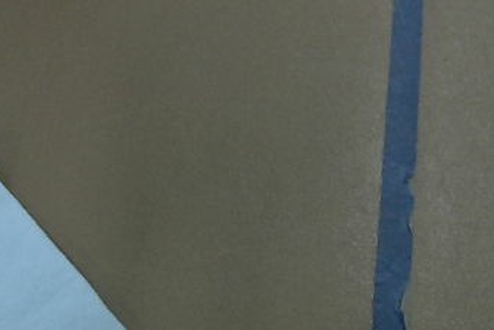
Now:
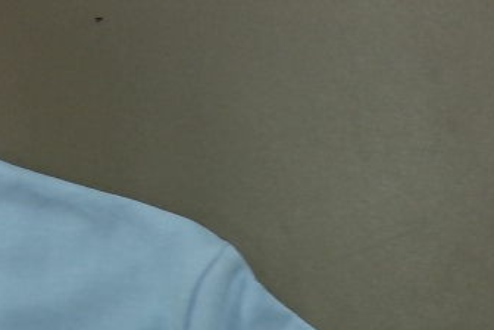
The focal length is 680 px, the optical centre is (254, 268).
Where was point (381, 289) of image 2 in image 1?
[114, 166]
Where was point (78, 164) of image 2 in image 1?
out of view
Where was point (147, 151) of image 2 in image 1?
out of view
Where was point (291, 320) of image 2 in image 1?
out of view
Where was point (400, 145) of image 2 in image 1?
[192, 8]
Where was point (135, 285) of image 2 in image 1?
out of view
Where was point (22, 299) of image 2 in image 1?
out of view
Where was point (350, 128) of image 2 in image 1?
out of view
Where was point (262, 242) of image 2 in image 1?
out of view
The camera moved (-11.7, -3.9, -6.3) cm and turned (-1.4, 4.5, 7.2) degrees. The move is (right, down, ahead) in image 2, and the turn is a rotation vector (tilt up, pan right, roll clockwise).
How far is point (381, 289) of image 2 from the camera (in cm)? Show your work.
In image 1: (114, 166)
Lens distortion: small
Corrected for the turn = (114, 166) rotated by (1.4, -4.5, -7.2) degrees = (44, 169)
Disparity in x = 44 − 381 = -337 px
Pixels from centre = 44 − 254 = -210 px
Depth = (focal length × move right − pixels from centre × move ahead) / disparity = (680 × (-11.7) − (-210) × (-6.3)) / (-337) = (-7956 − 1323) / (-337) = -9279 / (-337) = 27.5 cm
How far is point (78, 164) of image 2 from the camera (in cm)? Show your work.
In image 1: out of view, so can't triangulate
Depth ≈ 30.7 cm
